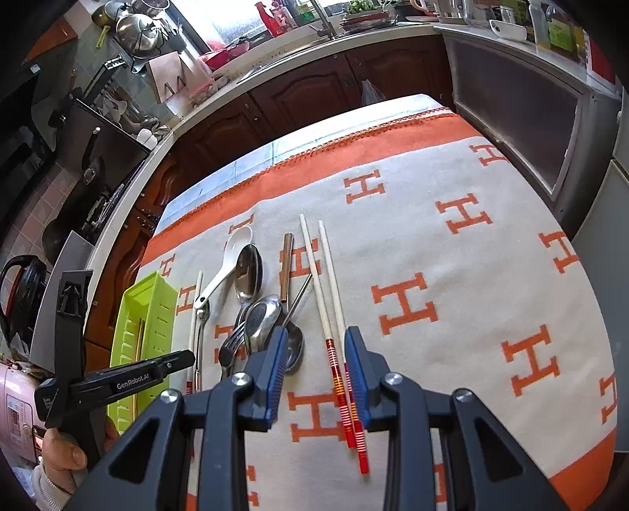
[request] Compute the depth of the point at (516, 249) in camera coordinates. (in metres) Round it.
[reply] 0.16 metres
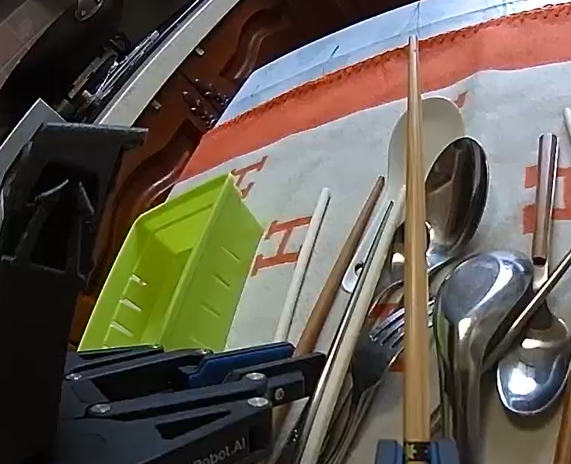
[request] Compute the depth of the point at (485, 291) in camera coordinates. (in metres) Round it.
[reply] 0.16 metres
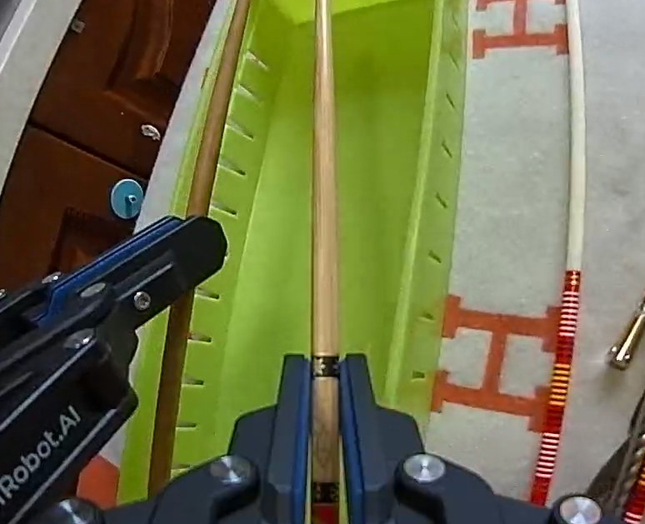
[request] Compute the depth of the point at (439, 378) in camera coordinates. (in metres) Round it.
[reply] 0.18 metres
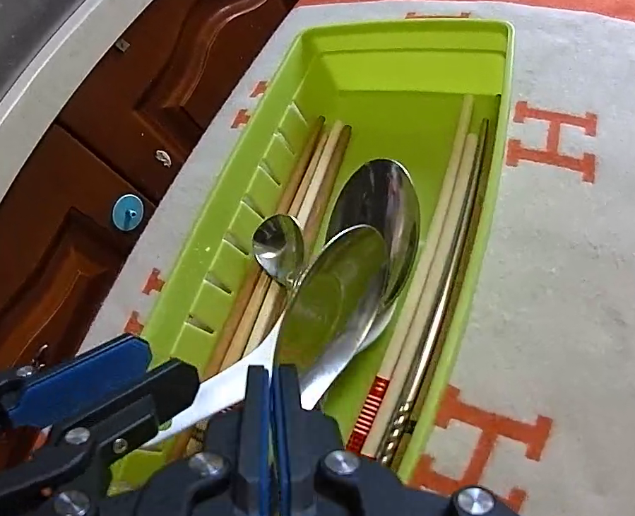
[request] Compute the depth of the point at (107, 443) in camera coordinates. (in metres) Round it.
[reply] 0.10 metres
